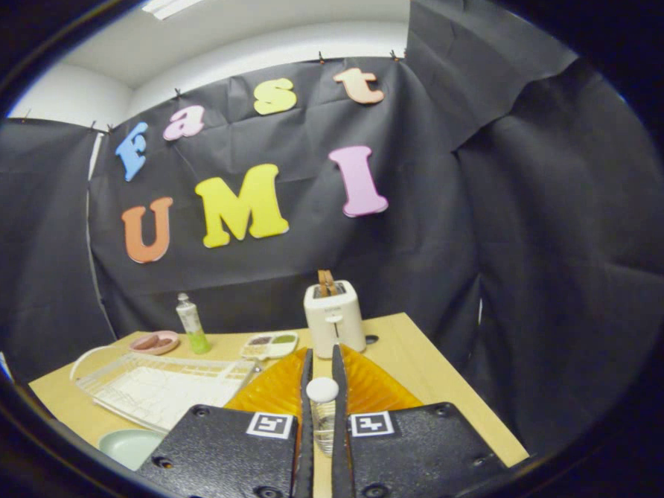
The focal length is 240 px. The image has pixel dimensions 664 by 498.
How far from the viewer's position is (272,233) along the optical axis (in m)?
0.774

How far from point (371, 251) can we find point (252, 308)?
0.462m

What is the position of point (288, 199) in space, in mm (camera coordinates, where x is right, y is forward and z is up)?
(-144, 777, 188)

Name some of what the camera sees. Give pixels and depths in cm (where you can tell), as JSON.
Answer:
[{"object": "wooden table", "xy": [430, 382], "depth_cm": 33.1}, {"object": "pink dish", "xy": [155, 343], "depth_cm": 58.6}, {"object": "orange ribbed plate", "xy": [378, 394]}, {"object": "white toaster", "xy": [333, 315], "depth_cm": 49.9}, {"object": "white cap", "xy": [321, 391]}, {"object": "pale green plate", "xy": [129, 446]}]

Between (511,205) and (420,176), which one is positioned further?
(420,176)

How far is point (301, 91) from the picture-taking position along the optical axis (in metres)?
0.763

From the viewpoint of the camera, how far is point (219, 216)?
764 millimetres

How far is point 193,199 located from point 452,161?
0.960 m

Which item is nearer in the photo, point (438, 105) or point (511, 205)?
point (511, 205)

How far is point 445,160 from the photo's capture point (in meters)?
0.752

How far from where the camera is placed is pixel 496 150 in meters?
0.532

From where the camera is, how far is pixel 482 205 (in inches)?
26.88

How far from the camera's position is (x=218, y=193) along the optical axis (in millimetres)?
764

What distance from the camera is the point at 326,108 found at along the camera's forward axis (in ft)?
2.498

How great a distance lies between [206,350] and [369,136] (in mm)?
960

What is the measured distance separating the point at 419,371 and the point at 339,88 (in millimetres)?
1096

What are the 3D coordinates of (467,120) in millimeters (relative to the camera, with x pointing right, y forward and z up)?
(459, 594, 501)

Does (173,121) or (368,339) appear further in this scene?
(173,121)
